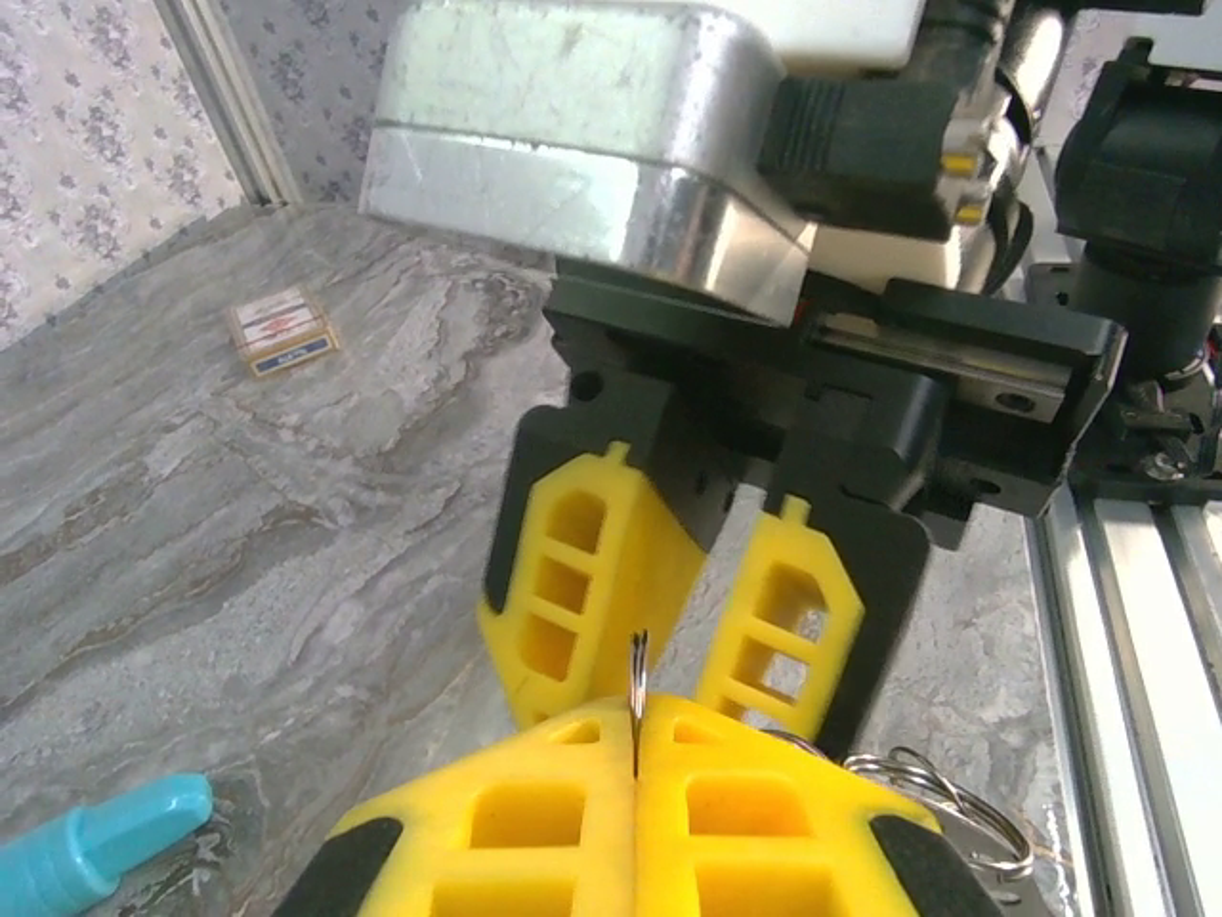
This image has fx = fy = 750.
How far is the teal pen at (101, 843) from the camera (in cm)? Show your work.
Real size ≈ 2.6 cm
Edge pixels: (84, 809), (120, 879)
Size in pixels = √((120 - 84)² + (879 - 809)²) = 79 px
Distance = focal length · real size / size in pixels = 750 · 2.6 / 79 = 24.7 cm
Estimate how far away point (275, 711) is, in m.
0.30
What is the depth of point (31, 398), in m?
0.52
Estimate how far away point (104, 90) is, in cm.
66.2
